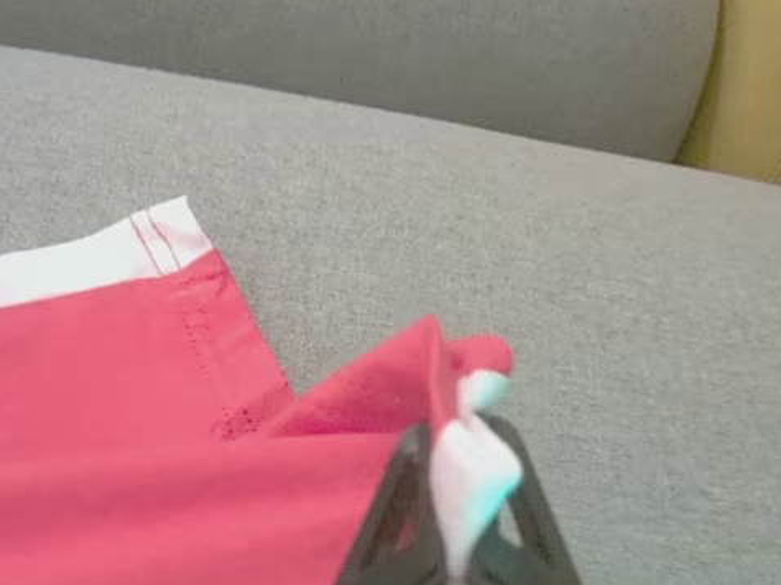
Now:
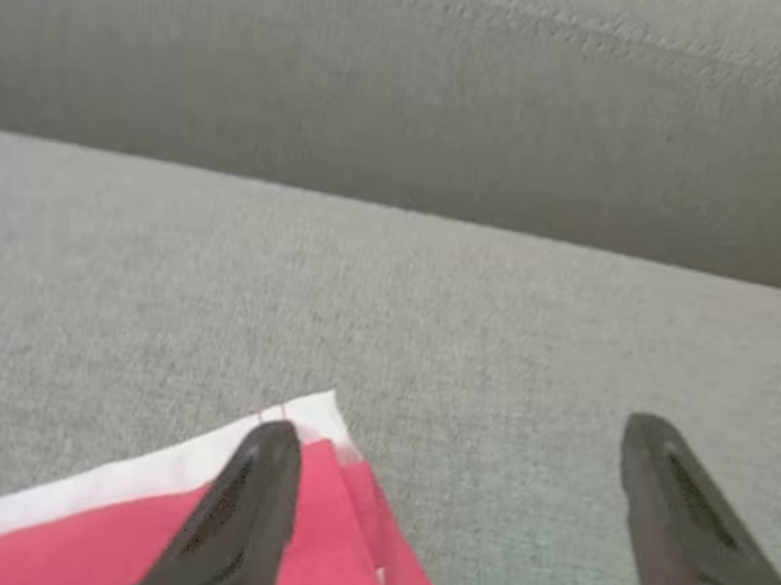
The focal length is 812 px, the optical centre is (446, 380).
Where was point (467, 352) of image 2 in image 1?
[306, 182]
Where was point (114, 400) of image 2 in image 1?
[19, 215]
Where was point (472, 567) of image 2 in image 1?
[300, 325]
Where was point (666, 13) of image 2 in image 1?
out of view
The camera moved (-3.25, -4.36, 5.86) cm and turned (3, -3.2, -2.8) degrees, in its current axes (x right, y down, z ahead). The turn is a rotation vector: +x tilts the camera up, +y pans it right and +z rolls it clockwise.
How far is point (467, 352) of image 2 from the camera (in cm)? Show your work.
In image 1: (306, 182)
Lens distortion: small
Corrected for the turn = (306, 182) rotated by (-3, 3.2, 2.8) degrees = (362, 222)
Shift in y = 222 − 352 = -130 px
Pixels from centre = 222 − 380 = -158 px
Depth = (focal length × move down − pixels from centre × move ahead) / shift = (812 × (-4.36) − (-158) × 5.86) / (-130) = (-3540.32 − (-925.88)) / (-130) = -2614.44 / (-130) = 20.1 cm
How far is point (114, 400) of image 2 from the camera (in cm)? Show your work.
In image 1: (19, 215)
Lens distortion: small
Corrected for the turn = (19, 215) rotated by (-3, 3.2, 2.8) degrees = (86, 244)
Shift in y = 244 − 400 = -156 px
Pixels from centre = 244 − 380 = -136 px
Depth = (focal length × move down − pixels from centre × move ahead) / shift = (812 × (-4.36) − (-136) × 5.86) / (-156) = (-3540.32 − (-796.96)) / (-156) = -2743.36 / (-156) = 17.6 cm
